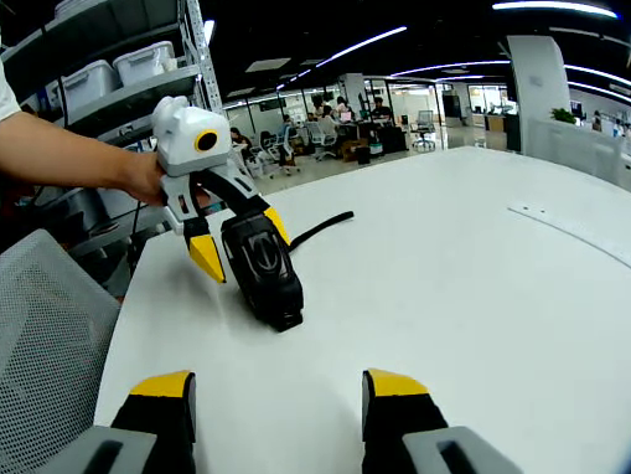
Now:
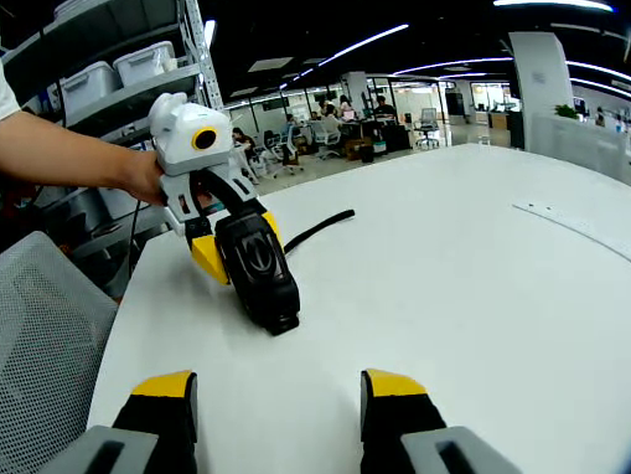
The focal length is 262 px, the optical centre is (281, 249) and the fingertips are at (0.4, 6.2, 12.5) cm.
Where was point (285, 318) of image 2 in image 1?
[289, 315]
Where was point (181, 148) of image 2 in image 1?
[184, 150]
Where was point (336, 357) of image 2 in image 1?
[337, 357]
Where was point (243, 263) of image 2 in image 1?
[250, 262]
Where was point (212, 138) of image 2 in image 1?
[213, 140]
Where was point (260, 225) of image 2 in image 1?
[267, 225]
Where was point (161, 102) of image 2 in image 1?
[164, 105]
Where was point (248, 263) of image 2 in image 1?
[255, 262]
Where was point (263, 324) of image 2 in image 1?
[268, 320]
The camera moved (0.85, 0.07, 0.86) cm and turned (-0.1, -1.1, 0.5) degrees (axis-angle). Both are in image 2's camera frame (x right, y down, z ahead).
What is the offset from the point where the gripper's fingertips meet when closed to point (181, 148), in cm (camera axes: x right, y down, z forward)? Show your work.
Match in image 1: (184, 150)
Lens distortion: too large to triangulate
Depth by eye ~ 22.9 cm
Right of the camera ~ -9.7 cm
Down from the camera ~ -9.9 cm
From the fingertips = (right, down, depth) - fingertips = (-9.7, -9.9, 22.9) - (0.4, 6.2, 12.5) = (-10.1, -16.1, 10.4) cm
Would the fingertips close on that exact spot? no
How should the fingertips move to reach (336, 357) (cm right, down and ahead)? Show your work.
Match in image 1: (337, 357)
Lens distortion: small
Corrected for the turn = (337, 357) rotated by (0.1, 1.1, -0.5) degrees = (343, 356)
Parallax in x = 343 - 336 = 7 px, too small to triangulate
Depth by eye ~ 16.7 cm
Right of the camera ~ 3.8 cm
Down from the camera ~ 7.5 cm
From the fingertips = (right, down, depth) - fingertips = (3.8, 7.5, 16.7) - (0.4, 6.2, 12.5) = (3.4, 1.3, 4.2) cm
Would the fingertips close on that exact spot? no
